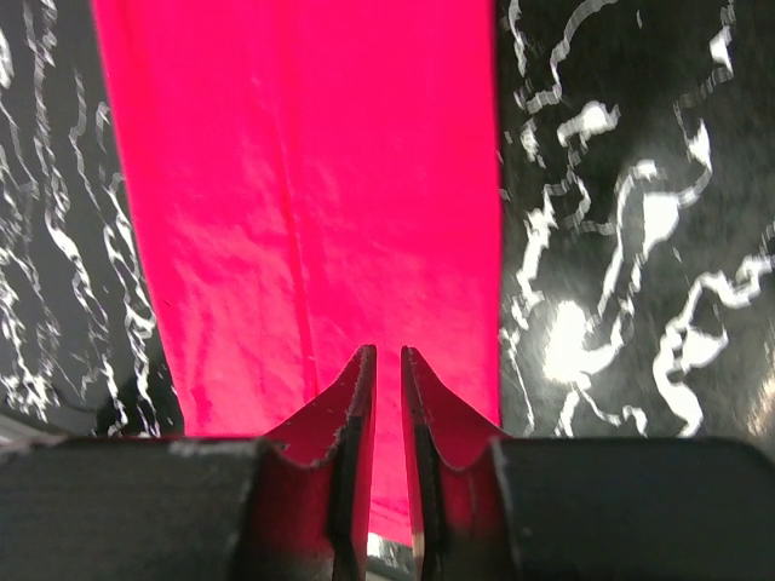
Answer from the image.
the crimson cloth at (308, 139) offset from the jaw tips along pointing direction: 127 mm.
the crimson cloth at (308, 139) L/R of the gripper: Left.
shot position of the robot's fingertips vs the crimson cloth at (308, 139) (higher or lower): Lower.
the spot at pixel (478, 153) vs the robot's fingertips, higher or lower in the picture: Higher.
